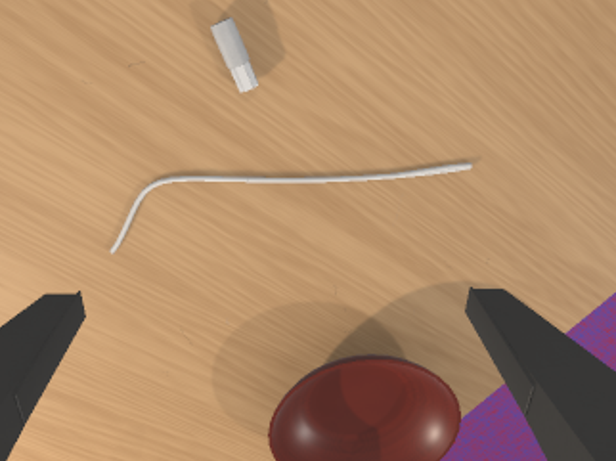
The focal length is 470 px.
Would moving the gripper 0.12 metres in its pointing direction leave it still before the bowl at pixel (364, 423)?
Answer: yes
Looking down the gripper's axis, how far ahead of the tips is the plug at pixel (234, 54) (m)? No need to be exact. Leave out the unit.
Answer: 0.19
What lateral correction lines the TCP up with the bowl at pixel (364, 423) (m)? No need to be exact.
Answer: right: 0.07
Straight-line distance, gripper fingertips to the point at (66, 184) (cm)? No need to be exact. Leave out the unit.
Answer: 24
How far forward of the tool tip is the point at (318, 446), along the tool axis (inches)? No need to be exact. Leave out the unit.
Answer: 8
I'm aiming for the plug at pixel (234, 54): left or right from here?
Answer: left
